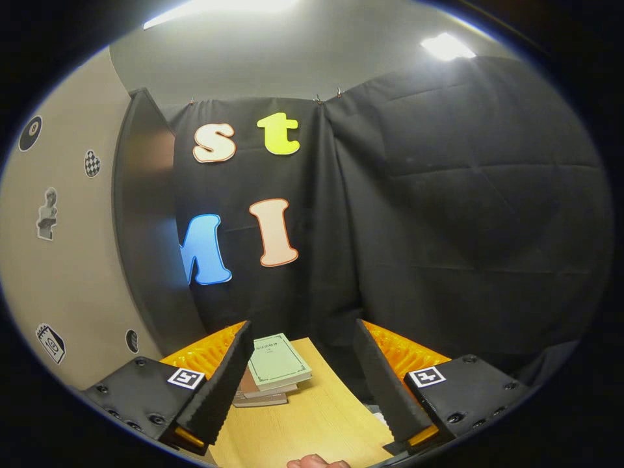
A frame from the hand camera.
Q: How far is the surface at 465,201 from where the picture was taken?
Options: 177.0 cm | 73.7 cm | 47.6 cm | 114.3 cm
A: 47.6 cm
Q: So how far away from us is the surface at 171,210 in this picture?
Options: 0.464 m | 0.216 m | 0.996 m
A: 0.464 m
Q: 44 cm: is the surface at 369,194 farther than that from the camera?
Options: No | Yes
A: Yes
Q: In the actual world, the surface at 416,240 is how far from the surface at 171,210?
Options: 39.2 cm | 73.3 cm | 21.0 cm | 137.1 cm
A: 73.3 cm
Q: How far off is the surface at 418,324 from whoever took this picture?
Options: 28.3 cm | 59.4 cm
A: 59.4 cm
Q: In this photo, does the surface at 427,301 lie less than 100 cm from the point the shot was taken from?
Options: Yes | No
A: Yes
